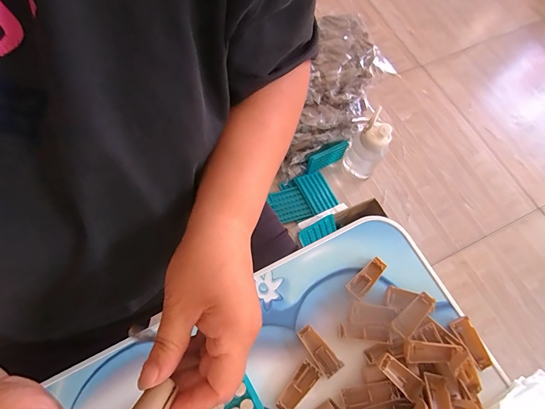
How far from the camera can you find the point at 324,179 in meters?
0.99

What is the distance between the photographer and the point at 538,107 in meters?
1.19

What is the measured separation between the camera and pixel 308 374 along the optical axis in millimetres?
304

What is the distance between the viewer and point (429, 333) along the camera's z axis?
320 millimetres

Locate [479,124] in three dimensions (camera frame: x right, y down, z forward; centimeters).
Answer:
(66.3, -25.4, 109.8)

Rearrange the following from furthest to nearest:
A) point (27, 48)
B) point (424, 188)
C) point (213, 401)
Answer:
point (424, 188) > point (213, 401) > point (27, 48)

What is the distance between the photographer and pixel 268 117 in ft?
0.94

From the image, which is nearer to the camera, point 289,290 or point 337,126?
point 289,290

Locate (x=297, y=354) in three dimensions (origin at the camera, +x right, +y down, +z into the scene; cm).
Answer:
(2.4, 14.4, 31.3)

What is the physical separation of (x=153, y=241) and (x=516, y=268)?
3.248ft

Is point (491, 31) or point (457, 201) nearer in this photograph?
point (457, 201)

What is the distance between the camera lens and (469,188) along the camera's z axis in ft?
3.29

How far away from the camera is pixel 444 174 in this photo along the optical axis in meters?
1.02

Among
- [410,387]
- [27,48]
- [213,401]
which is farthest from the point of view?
[410,387]

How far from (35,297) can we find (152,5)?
20.2 cm

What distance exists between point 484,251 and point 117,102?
1.00m

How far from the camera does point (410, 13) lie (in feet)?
4.33

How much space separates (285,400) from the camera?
11.61 inches

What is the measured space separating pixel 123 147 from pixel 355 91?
0.74 meters

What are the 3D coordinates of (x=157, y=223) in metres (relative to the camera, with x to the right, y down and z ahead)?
(-0.085, 0.014, 0.248)

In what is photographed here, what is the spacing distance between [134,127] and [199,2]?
0.257 feet

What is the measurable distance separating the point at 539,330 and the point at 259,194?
0.94 meters

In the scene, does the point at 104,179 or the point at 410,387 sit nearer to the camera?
the point at 104,179
